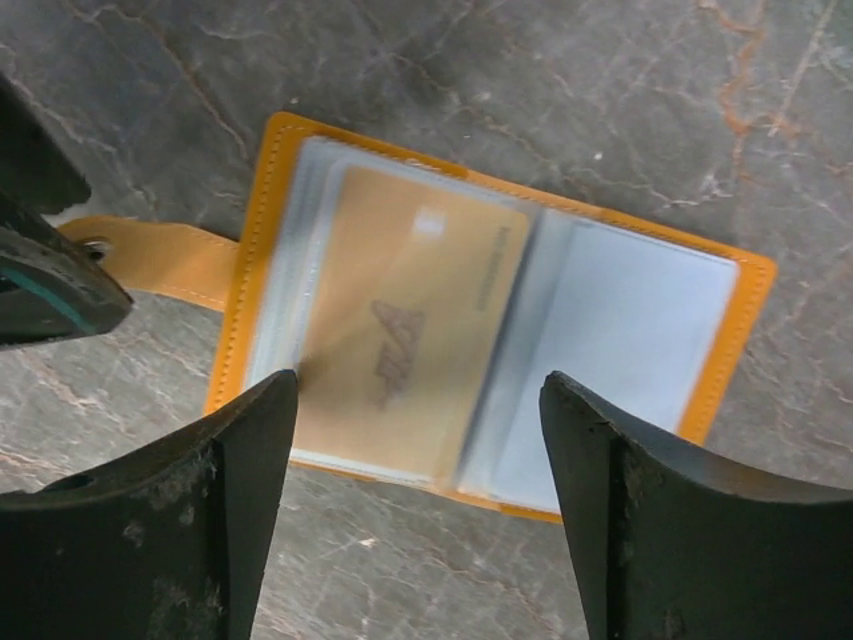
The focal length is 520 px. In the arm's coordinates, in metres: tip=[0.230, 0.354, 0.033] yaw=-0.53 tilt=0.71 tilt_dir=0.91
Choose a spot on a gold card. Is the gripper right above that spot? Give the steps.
Gold card: at (419, 270)
Going straight down, the gripper lands at: (412, 371)
Error right in the picture ≈ 0.002 m
Error up in the picture ≈ 0.032 m
Picture right, in the arm's axes = (cos(yaw), sin(yaw)) = (cos(-0.53), sin(-0.53)) = (0.863, -0.506)
Picture up, in the arm's axes = (-sin(yaw), cos(yaw)) = (0.506, 0.863)
Move = error right × picture right + error up × picture up = 0.002 × (0.863, -0.506) + 0.032 × (0.506, 0.863) = (0.018, 0.027) m
New position = tip + move = (0.230, 0.354) + (0.018, 0.027) = (0.248, 0.381) m
Distance to move = √(0.018² + 0.027²) = 0.032 m
Lined up (within 0.02 m)? 0.032 ≥ 0.02, so no
